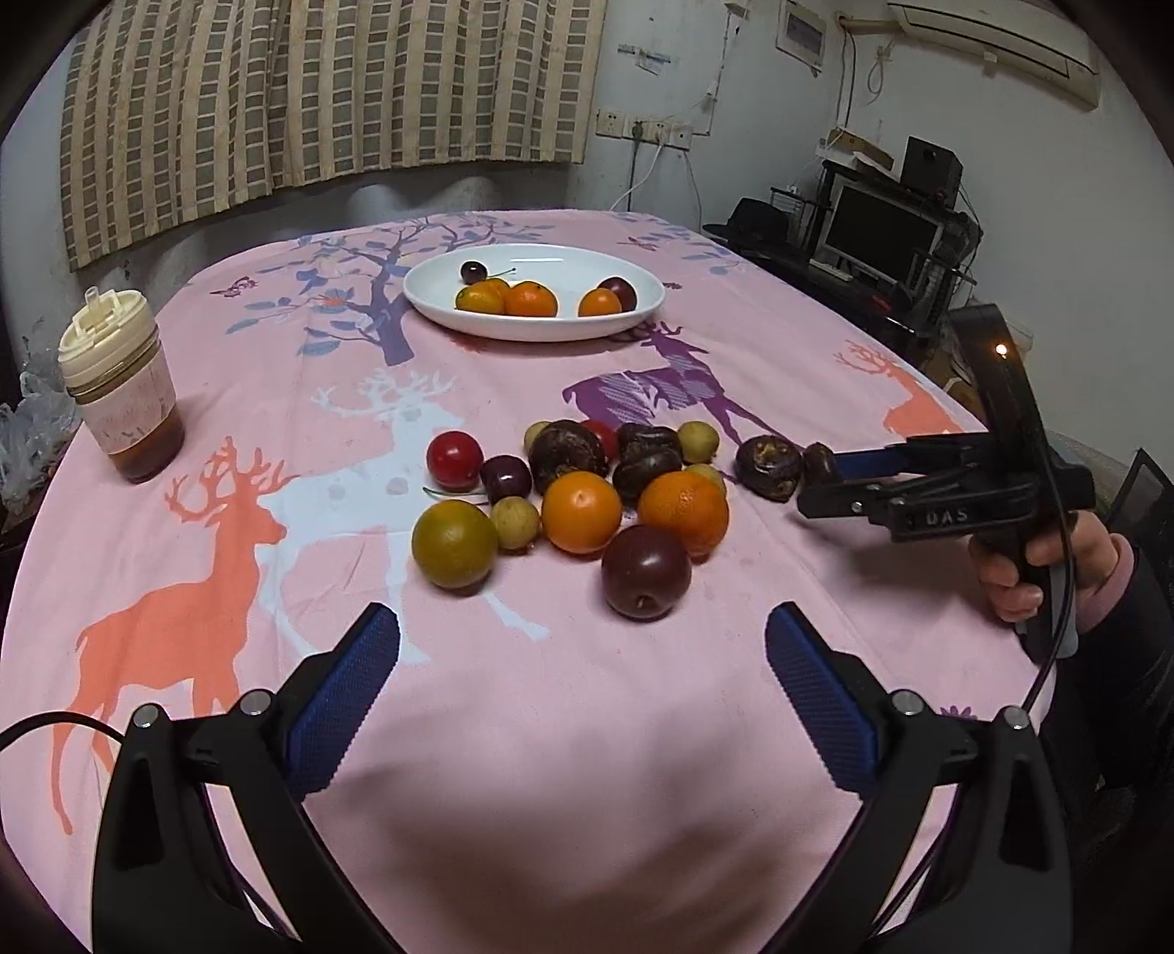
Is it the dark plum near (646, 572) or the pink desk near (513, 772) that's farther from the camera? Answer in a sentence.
Ranking the dark plum near (646, 572) and the pink desk near (513, 772) by depth, the farther comes out as the dark plum.
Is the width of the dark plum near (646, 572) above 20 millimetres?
yes
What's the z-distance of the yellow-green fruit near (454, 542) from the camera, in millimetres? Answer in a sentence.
In this image, the depth of the yellow-green fruit near (454, 542) is roughly 174 millimetres.
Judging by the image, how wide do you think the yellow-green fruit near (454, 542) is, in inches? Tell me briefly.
For the yellow-green fruit near (454, 542), the width is 1.5 inches.
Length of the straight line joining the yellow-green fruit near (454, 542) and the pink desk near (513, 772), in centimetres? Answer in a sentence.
The direct distance between the yellow-green fruit near (454, 542) and the pink desk near (513, 772) works out to 9.2 centimetres.
